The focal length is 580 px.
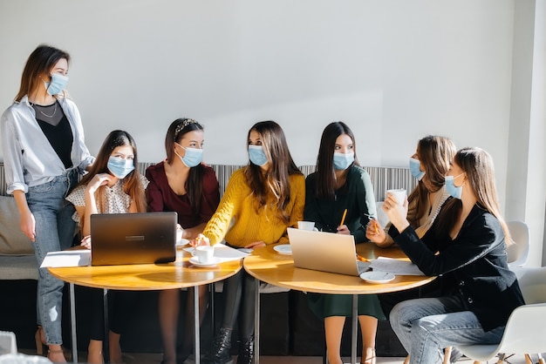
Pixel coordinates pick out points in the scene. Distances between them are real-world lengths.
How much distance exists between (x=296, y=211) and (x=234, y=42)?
1.53m

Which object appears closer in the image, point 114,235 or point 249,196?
point 114,235

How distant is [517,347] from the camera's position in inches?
84.7

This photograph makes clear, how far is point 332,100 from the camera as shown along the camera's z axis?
404 cm

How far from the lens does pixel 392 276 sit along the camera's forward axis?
2254mm

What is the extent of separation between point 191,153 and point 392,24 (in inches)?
72.6

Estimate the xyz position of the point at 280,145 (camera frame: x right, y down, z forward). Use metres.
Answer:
(0.04, -0.19, 3.01)

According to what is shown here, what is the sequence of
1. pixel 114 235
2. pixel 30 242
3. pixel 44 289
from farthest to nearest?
pixel 30 242, pixel 44 289, pixel 114 235

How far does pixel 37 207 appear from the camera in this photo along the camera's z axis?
2.89 meters

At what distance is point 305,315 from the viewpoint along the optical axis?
3174mm

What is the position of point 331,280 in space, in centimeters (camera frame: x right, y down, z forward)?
(23, 38, 221)

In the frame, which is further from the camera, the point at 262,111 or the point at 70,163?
the point at 262,111

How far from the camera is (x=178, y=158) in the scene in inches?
123

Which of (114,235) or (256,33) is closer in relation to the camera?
(114,235)

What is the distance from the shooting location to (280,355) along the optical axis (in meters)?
3.21

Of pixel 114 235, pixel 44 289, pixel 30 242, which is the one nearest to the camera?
pixel 114 235

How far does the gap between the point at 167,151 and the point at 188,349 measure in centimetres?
106

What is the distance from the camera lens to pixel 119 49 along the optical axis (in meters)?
3.99

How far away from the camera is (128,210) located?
116 inches

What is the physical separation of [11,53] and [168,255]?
2.41m

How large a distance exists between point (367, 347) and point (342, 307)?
30cm

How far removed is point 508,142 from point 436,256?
2.13 meters

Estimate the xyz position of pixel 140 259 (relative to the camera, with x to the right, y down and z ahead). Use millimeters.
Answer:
(-549, 324, 2402)
